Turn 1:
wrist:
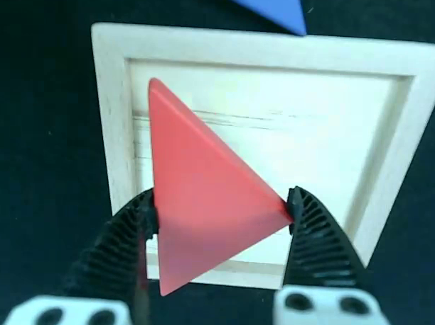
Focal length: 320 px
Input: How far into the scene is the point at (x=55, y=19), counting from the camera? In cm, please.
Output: approximately 12.0cm
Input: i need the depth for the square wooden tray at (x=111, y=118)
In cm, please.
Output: approximately 13.5cm
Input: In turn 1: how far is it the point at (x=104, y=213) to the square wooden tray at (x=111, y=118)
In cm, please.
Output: approximately 5.6cm
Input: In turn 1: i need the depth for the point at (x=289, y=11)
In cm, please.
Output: approximately 11.7cm
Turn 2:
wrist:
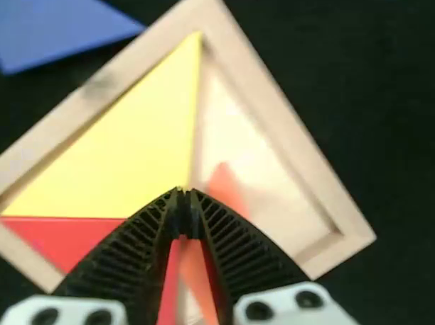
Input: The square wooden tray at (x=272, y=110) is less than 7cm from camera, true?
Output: no
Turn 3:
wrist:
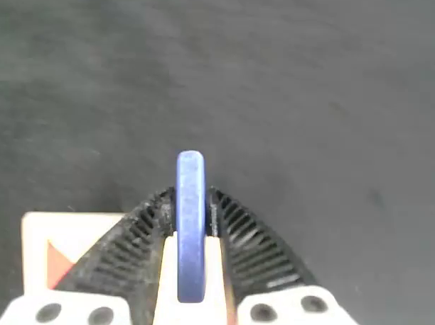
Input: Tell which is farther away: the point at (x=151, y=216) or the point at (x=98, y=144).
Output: the point at (x=98, y=144)
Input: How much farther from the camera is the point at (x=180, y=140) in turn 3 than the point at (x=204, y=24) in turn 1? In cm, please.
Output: 5.3cm
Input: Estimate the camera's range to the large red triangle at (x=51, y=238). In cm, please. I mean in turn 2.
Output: approximately 13.2cm
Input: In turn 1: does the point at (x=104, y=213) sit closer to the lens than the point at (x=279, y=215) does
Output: no
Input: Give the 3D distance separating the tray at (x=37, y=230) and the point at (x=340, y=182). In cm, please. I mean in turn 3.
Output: approximately 17.5cm
